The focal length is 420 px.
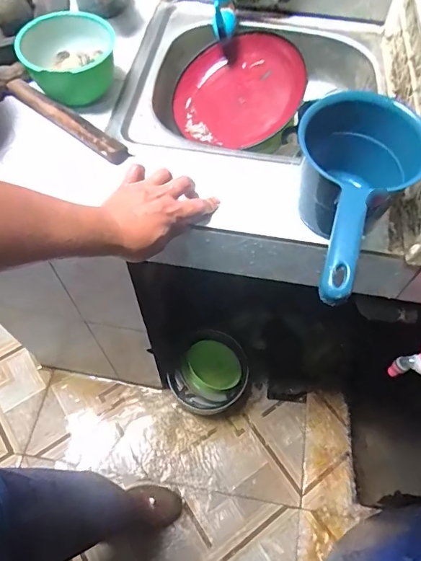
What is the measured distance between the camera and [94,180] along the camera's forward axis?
757mm

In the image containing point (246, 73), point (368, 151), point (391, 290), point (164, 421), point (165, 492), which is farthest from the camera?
point (164, 421)

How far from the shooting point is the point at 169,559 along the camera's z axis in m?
1.117

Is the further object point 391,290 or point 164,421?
point 164,421

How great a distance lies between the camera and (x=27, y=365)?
1337mm

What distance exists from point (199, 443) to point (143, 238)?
0.963 metres

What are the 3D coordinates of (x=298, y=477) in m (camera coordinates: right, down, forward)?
(0.256, 0.576, 1.235)

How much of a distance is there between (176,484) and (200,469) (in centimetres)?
8.1

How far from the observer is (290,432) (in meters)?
1.296

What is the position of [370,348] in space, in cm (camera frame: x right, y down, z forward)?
(48.5, 20.7, 128.4)

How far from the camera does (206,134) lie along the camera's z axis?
0.687 metres

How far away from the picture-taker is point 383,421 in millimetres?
1170

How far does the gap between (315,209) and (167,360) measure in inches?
33.83

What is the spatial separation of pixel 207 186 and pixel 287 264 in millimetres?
165

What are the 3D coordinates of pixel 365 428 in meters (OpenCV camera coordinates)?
(0.450, 0.429, 1.223)

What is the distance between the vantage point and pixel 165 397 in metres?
1.326

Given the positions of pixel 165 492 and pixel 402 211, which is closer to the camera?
pixel 402 211

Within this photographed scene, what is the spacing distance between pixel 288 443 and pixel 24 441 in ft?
2.581

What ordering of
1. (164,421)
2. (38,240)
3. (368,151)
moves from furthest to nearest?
(164,421) → (368,151) → (38,240)

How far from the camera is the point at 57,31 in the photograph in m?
0.606

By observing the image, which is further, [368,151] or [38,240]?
[368,151]

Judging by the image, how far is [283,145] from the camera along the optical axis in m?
0.698

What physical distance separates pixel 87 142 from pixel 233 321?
88.5cm
